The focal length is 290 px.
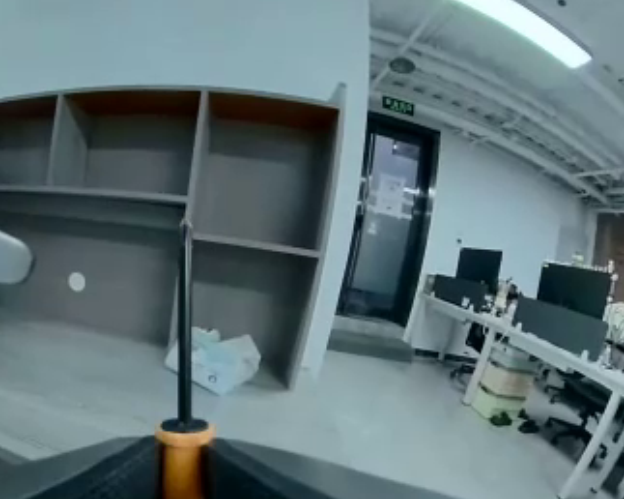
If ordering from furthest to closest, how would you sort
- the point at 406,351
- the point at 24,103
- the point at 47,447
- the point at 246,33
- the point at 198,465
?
the point at 406,351
the point at 246,33
the point at 24,103
the point at 47,447
the point at 198,465

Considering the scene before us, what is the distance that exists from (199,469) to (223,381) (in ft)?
1.392

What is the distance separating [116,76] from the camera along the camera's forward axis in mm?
577

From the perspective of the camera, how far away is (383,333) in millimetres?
3408

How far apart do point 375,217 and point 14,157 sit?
10.786 feet

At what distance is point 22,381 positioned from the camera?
275 mm

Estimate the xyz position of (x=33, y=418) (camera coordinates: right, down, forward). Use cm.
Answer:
(-35.2, 22.6, 22.3)

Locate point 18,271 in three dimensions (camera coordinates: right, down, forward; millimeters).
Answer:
(-139, 6, 93)

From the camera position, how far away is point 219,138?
0.627 meters

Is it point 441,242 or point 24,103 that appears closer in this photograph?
point 24,103

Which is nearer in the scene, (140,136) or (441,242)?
(140,136)

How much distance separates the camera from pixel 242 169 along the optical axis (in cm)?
64.6

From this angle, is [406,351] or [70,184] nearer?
[70,184]

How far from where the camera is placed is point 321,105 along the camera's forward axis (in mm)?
557

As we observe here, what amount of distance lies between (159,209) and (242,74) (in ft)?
1.235

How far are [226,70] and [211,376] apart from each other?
677 mm

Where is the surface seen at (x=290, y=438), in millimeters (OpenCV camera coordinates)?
(-14, 290, 407)

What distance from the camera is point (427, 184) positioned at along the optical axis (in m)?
3.542

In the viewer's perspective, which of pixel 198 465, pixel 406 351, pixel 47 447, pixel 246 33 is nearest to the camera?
pixel 198 465

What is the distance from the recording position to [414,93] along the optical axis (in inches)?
125.79

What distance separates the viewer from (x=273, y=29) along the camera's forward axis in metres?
0.660

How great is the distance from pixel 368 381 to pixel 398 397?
0.290 m

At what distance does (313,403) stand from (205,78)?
2.466ft
